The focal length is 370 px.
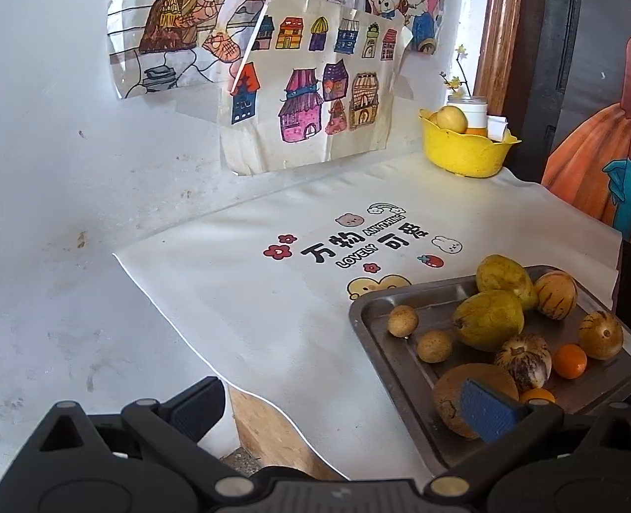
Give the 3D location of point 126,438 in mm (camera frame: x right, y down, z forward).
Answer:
(-51, 46, 79)

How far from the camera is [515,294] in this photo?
315mm

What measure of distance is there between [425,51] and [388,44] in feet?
0.443

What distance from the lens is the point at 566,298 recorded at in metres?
0.309

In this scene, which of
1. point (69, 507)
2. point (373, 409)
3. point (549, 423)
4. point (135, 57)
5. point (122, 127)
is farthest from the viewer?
point (122, 127)

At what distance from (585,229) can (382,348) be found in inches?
20.44

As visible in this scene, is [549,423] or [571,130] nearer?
[549,423]

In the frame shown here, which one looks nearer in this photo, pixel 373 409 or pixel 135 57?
pixel 373 409

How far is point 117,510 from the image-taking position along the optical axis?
44mm

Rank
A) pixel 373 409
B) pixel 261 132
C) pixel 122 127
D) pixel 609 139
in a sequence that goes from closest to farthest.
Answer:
1. pixel 373 409
2. pixel 122 127
3. pixel 261 132
4. pixel 609 139

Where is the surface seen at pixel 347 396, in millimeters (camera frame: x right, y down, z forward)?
(22, 102, 255)

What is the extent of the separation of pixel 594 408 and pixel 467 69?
740mm

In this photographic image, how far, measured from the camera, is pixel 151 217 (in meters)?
0.423

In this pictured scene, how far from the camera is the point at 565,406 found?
0.237 metres

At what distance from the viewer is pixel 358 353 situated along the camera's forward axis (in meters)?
0.290

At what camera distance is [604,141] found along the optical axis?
2.272 ft

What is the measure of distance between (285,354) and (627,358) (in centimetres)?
35.4

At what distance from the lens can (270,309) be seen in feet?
1.089

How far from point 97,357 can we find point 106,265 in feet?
0.447

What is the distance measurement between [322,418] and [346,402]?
0.075ft

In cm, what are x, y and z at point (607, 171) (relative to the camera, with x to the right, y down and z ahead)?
(74.3, -24.5, 71.3)

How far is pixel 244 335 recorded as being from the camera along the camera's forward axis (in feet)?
0.993

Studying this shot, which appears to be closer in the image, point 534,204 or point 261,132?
point 261,132
